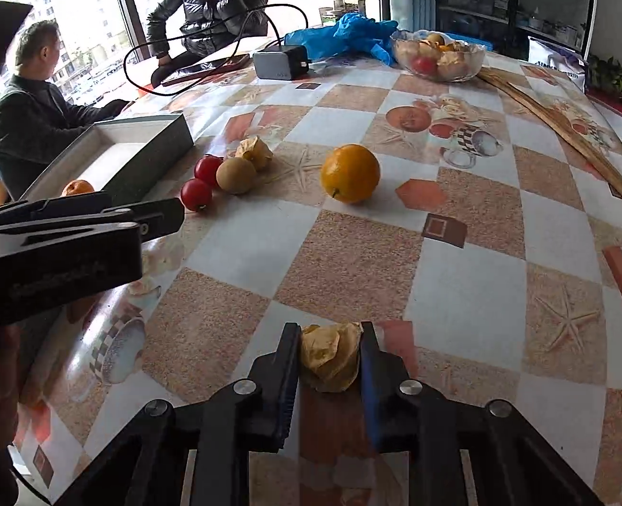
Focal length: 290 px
Give me the range from the camera to the surface at x=519, y=381.
A) 58 millimeters
B) 100 millimeters
-> B
Checking: how far is the yellow husked fruit seen at x=328, y=357 from my camera right now?
A) 175 millimeters
B) 99 millimeters
C) 309 millimeters
-> B
How far is the surface at x=500, y=129 from me, looking through this camera?
A) 375 millimeters
B) 217 millimeters
-> B
How far from the camera would you say the surface at x=381, y=440 is?
A) 59 millimeters
B) 35 millimeters
C) 168 millimeters
D) 100 millimeters
-> A
From where this photo was taken, how far away is the surface at x=502, y=299?
A) 126 millimeters
B) 29 millimeters
C) 60 millimeters
-> A
